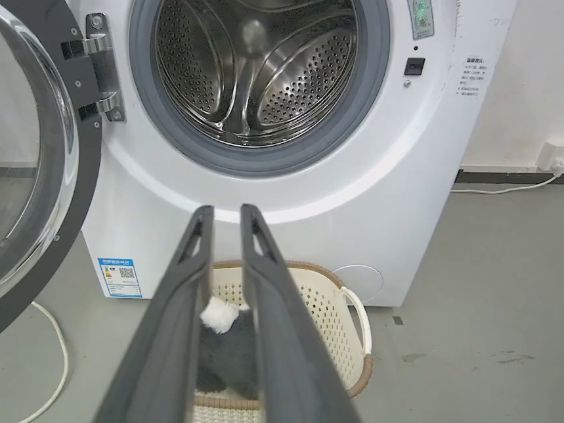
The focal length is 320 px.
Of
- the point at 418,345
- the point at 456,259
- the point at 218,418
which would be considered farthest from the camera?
the point at 456,259

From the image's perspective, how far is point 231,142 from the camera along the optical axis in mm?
524

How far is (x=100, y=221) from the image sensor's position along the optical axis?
0.520 m

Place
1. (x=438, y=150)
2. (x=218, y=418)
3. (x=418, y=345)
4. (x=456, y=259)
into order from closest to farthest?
(x=218, y=418)
(x=438, y=150)
(x=418, y=345)
(x=456, y=259)

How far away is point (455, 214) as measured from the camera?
102.8 cm

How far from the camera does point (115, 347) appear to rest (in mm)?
580

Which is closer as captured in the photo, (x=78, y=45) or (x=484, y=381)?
(x=78, y=45)

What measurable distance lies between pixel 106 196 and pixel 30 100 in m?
0.224

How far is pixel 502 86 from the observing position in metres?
0.989

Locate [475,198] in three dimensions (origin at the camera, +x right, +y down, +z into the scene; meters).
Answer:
(0.615, -0.045, 1.107)

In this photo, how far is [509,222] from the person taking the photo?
100.9 cm

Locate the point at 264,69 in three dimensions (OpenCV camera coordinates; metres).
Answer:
(-0.042, -0.338, 0.747)

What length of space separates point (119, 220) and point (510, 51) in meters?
1.098

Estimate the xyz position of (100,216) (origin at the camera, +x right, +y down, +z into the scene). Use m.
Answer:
(-0.310, 0.010, 0.513)

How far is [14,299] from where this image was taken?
334 millimetres

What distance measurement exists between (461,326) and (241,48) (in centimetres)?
75.9

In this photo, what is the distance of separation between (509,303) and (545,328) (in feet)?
0.238

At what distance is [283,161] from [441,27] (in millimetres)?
262

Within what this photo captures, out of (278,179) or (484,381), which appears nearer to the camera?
(278,179)

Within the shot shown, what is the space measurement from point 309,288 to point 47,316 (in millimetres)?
547

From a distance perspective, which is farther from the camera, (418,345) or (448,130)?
(418,345)

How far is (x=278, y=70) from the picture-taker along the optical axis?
0.741 m

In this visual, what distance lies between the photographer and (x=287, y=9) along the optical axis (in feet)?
2.156
